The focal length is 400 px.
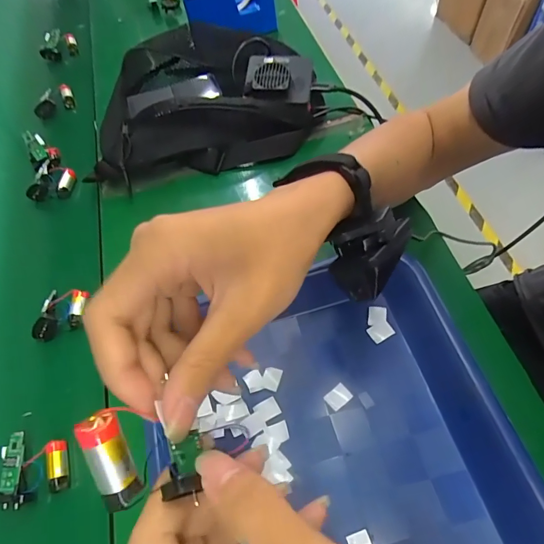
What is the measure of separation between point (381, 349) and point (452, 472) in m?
0.10

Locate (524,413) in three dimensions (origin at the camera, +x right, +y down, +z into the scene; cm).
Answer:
(24.3, 13.7, 38.8)

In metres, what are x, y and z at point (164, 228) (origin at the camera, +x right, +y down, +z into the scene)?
(-0.044, -0.018, 0.160)

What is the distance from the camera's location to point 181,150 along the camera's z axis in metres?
0.47

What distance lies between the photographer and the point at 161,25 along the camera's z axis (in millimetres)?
712

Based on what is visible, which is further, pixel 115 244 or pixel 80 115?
pixel 80 115

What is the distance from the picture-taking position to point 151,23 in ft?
2.31

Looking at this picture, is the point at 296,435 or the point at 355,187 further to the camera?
the point at 296,435

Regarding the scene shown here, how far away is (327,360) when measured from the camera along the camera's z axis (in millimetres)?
344

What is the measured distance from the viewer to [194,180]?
0.49 metres

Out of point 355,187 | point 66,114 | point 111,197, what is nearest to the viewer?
point 355,187

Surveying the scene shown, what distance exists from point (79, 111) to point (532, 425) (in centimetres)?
69.5

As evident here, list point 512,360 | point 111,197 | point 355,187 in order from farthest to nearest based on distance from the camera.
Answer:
point 111,197 > point 512,360 > point 355,187

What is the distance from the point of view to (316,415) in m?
0.32

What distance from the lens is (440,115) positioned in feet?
1.14

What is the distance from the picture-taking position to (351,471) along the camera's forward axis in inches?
11.61

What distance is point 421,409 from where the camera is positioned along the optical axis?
1.036 feet

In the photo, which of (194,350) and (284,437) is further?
(284,437)

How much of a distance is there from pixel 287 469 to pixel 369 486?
0.06 m

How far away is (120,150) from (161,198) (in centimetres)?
7.4

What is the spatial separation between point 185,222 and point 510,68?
0.25m

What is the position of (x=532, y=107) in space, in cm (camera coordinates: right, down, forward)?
(17.4, -10.9, 27.8)

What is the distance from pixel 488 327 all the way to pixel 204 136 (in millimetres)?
374
